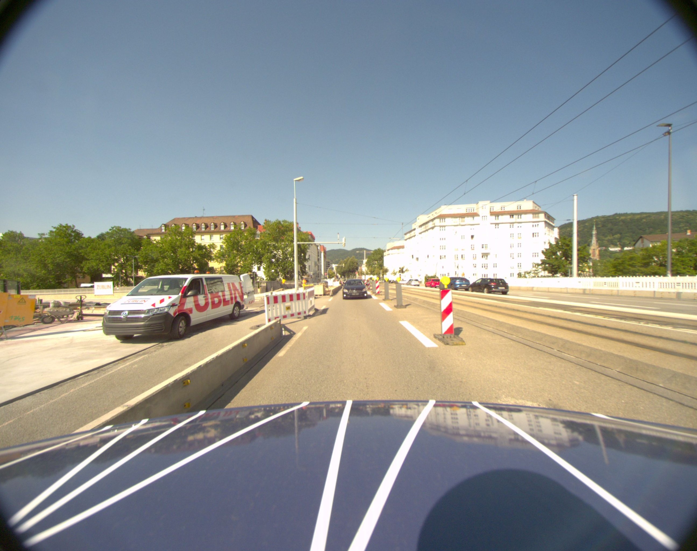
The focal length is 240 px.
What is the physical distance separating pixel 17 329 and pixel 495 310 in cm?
1695

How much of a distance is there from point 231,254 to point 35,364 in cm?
5449

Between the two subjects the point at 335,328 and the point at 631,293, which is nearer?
the point at 335,328

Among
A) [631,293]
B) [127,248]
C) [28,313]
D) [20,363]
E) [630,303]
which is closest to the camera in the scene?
[20,363]

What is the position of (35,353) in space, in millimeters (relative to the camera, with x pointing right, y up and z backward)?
(-8532, -2027, -6638)

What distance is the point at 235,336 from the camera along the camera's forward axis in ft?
24.8

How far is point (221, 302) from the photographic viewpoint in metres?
9.49

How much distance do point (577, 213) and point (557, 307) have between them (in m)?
21.3

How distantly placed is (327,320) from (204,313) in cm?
435

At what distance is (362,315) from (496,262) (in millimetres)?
73519

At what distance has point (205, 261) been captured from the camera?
207 ft

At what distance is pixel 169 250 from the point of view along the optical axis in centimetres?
5762

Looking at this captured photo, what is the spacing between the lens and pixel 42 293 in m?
37.2

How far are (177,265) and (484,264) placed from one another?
3188 inches

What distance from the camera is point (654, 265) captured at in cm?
4692

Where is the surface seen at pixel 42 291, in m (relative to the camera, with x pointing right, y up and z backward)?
(-46.87, -2.07, -37.30)

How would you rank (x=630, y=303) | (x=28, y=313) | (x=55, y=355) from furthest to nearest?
(x=630, y=303), (x=28, y=313), (x=55, y=355)

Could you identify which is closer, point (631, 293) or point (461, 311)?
point (461, 311)

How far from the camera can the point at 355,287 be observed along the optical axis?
17929 mm

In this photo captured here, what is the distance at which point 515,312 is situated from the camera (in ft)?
30.6

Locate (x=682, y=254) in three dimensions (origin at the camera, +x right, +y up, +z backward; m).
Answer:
(60.72, 4.34, -44.63)

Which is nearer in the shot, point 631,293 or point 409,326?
point 409,326

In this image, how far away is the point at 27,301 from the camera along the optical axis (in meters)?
8.15
